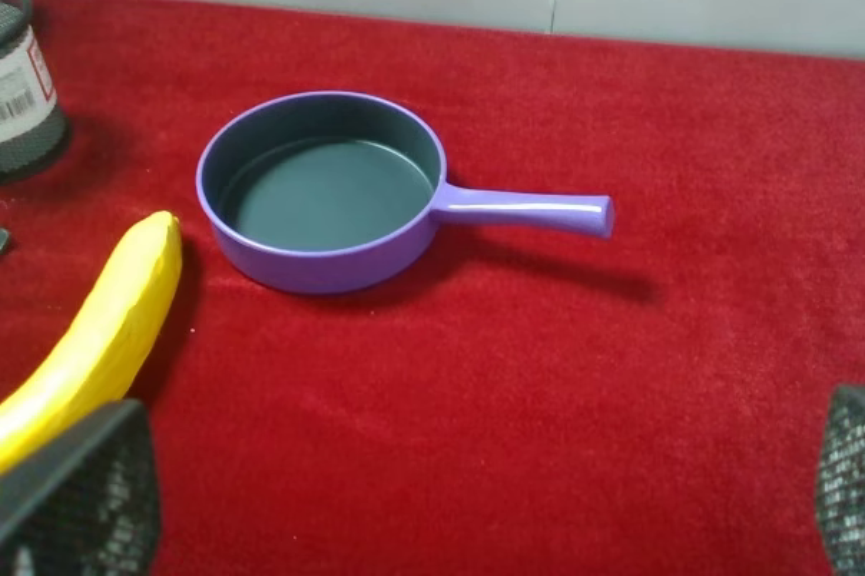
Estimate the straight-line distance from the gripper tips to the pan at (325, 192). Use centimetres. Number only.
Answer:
44.0
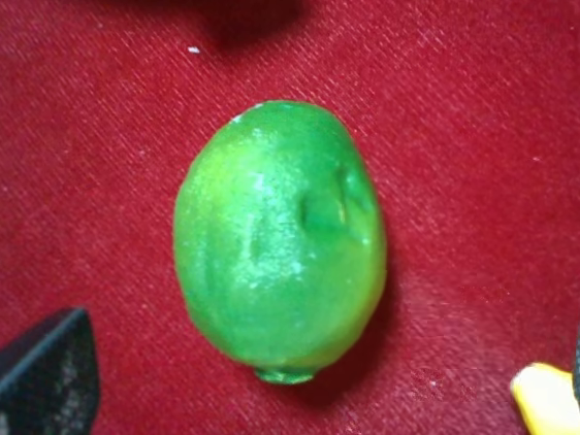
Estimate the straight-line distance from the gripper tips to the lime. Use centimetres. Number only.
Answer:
4.8
